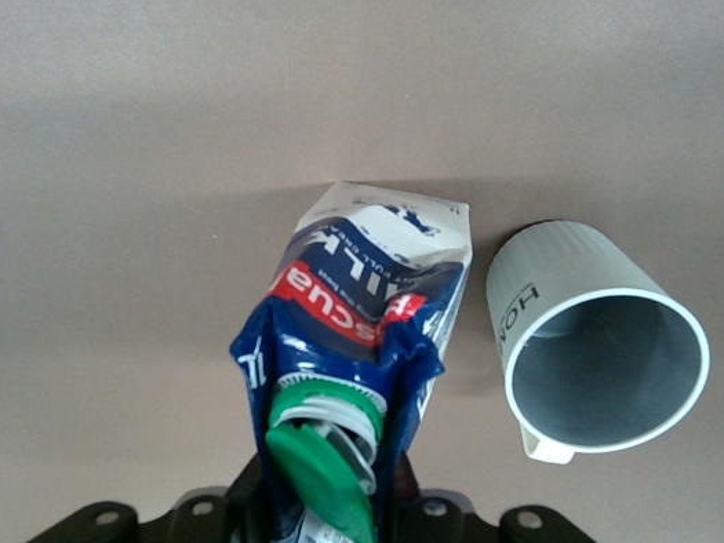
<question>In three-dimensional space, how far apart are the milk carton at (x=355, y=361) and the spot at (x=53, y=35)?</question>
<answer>My estimate is 25.8 cm.</answer>
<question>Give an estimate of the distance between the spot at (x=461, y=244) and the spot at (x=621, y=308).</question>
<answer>Around 11.8 cm, point to point.</answer>
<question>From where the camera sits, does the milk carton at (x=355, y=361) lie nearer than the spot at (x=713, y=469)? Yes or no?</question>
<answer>yes</answer>
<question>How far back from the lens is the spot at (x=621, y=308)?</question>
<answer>The spot at (x=621, y=308) sits about 28.9 cm away.</answer>
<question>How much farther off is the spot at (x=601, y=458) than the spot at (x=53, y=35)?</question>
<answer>Around 7.4 cm, I think.</answer>
